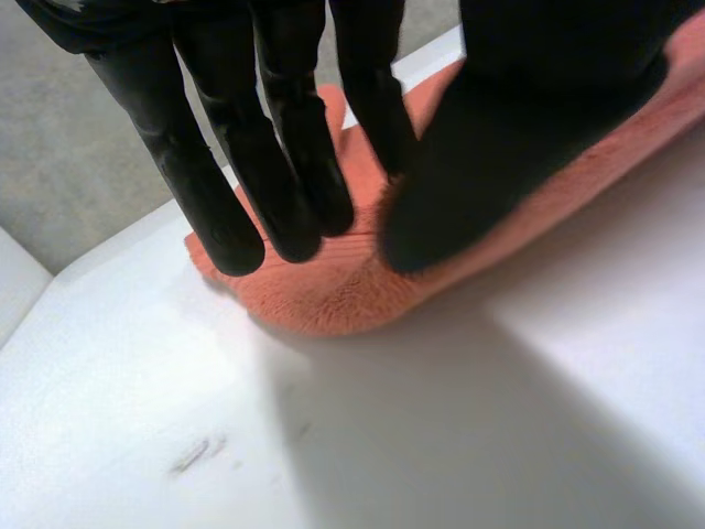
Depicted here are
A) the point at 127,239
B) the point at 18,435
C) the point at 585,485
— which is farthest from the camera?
the point at 127,239

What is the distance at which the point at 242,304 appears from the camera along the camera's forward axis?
10.40 inches

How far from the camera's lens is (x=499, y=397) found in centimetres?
14.0

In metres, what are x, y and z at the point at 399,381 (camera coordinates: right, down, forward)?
(0.017, 0.043, 0.163)

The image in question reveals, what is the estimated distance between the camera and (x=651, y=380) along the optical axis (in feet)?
0.41

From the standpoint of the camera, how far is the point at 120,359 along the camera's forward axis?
294mm

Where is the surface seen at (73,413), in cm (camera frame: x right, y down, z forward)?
(-17.4, 9.1, 26.6)

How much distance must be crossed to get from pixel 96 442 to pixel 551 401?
0.23 m

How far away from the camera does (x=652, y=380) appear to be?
0.12 m

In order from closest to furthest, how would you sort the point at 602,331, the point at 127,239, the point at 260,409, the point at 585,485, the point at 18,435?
1. the point at 585,485
2. the point at 602,331
3. the point at 260,409
4. the point at 18,435
5. the point at 127,239

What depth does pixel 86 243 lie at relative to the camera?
2.172 feet

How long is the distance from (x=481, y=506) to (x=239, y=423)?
107 millimetres

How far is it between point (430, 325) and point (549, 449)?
67 millimetres

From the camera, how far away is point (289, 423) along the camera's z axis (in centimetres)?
17.1

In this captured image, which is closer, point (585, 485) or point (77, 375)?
point (585, 485)

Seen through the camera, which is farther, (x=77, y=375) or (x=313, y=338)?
(x=77, y=375)

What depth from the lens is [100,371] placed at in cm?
29.4

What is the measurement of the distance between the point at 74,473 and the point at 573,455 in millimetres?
229

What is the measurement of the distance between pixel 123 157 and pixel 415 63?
17.67 inches

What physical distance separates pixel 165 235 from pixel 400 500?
460mm

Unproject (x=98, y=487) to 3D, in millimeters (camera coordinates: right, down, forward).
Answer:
(-117, 101, 196)

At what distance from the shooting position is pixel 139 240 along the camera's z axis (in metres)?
0.55
